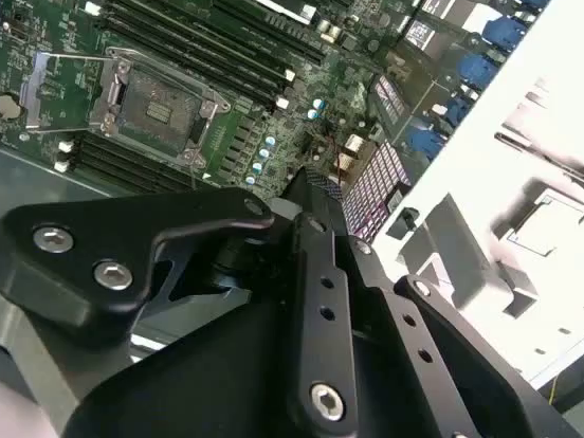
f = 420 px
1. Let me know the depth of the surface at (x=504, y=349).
50.9 centimetres or so.
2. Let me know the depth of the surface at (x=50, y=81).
33.1 centimetres or so.
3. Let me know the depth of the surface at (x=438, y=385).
7.9 centimetres or so.
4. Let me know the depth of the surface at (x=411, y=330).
9.3 centimetres or so.
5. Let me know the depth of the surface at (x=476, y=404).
9.8 centimetres or so.
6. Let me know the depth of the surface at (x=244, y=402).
6.7 centimetres or so.
